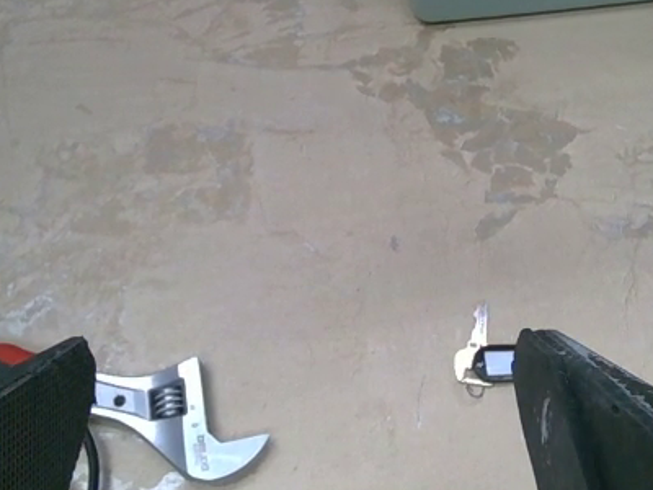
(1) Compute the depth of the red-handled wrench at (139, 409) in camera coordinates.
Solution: Roughly 38.7 cm from the viewpoint.
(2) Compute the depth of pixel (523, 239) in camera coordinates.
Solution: Roughly 44.4 cm from the viewpoint.
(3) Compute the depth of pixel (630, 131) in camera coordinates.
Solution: Roughly 48.1 cm from the viewpoint.
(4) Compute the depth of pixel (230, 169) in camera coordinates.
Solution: Roughly 47.2 cm from the viewpoint.
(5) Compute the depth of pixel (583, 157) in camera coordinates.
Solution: Roughly 47.2 cm from the viewpoint.
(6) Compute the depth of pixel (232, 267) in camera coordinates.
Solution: Roughly 43.9 cm from the viewpoint.
